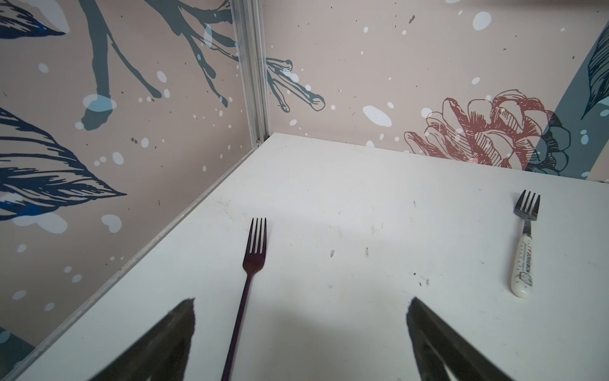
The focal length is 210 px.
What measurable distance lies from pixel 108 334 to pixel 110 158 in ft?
0.597

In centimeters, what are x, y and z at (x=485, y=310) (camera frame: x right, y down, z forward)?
(17.0, 10.7, 19.7)

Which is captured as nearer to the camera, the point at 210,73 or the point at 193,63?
the point at 193,63

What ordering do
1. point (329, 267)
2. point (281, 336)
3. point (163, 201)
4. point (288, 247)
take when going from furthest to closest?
point (163, 201)
point (288, 247)
point (329, 267)
point (281, 336)

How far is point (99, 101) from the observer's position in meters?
0.241

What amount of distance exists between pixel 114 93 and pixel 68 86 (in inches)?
1.63

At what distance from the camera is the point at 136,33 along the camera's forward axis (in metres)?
0.263

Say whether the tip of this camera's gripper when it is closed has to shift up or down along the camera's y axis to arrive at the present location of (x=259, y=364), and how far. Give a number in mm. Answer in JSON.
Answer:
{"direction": "down", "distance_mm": 82}

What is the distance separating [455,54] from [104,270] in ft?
1.998

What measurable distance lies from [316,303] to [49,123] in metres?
0.308

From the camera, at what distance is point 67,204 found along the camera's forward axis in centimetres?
23.0

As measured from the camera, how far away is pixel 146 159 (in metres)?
0.300

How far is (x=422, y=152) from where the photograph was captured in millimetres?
453

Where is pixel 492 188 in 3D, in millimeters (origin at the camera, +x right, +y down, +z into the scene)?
(305, 2, 339)

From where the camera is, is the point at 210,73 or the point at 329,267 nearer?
the point at 329,267

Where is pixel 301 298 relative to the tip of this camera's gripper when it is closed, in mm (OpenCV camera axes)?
(-1, 52, 114)

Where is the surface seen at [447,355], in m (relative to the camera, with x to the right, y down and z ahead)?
(0.047, 0.051, 0.069)

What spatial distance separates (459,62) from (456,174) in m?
0.180

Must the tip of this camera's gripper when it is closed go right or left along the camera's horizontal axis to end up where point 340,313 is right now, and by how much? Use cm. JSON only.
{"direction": "right", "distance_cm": 3.6}

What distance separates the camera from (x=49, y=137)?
0.685ft

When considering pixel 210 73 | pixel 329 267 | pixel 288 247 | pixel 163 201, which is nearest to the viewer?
pixel 329 267

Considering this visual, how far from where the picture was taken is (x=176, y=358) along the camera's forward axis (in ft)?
0.271

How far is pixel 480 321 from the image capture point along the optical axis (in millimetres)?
190

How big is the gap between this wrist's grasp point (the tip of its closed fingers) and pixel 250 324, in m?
0.125

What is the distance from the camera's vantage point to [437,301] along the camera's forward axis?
0.204 metres

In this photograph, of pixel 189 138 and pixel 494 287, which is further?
pixel 189 138

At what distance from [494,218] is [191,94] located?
0.482 m
